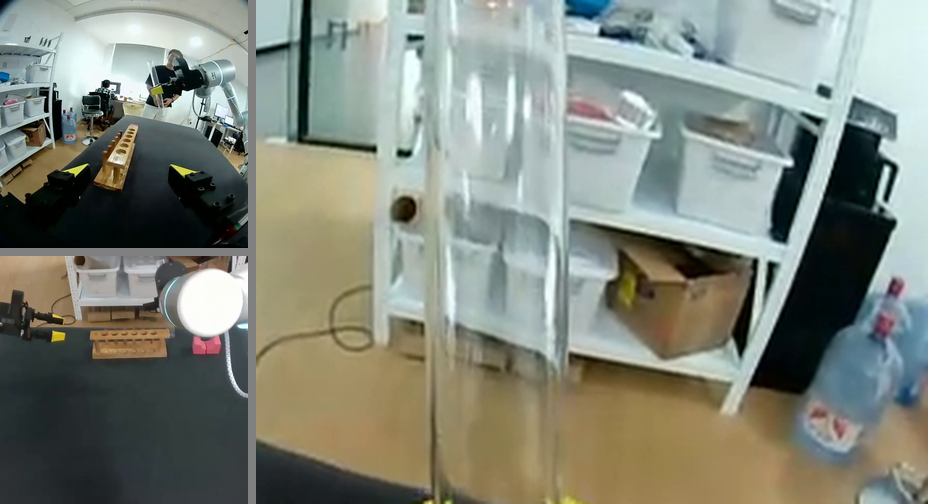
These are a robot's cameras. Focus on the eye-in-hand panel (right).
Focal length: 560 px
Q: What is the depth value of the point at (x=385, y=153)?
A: 1.382m.
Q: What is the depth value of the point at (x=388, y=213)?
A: 1.442m.
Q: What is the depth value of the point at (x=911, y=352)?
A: 1.793m.
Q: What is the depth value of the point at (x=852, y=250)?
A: 1.615m.
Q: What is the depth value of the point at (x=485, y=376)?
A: 0.089m.
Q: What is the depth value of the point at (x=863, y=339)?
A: 1.499m.
